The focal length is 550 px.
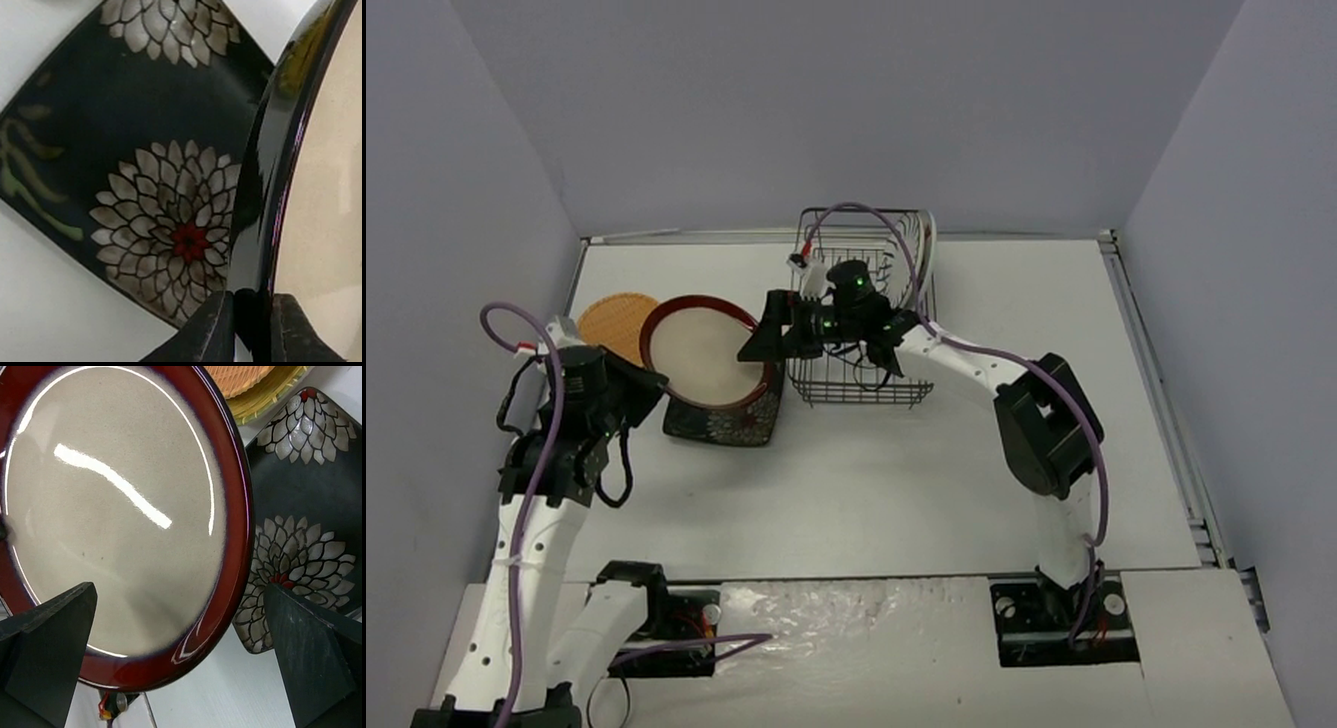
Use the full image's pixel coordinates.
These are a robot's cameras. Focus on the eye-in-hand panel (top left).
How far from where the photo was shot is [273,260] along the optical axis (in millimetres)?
123

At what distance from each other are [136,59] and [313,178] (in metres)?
0.211

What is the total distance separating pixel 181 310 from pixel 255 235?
248 millimetres

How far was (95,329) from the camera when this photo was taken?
0.358m

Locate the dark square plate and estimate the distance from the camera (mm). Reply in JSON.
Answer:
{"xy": [113, 162], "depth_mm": 359}

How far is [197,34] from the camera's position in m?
0.386

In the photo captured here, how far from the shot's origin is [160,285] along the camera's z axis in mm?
363

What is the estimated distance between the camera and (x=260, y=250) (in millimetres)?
123

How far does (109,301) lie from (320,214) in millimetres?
207

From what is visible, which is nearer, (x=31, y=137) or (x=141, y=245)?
(x=31, y=137)

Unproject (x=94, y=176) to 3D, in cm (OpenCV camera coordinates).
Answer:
(-5.2, -0.2, 35.2)

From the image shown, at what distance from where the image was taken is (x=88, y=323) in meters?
0.356

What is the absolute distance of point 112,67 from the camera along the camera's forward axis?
36.0cm

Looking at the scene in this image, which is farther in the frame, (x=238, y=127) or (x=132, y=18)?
(x=238, y=127)

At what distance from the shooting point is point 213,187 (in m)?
0.393

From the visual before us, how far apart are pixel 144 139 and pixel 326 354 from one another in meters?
0.289

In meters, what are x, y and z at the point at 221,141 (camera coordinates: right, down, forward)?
(0.030, -0.028, 0.398)

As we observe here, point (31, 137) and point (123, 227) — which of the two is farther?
point (123, 227)
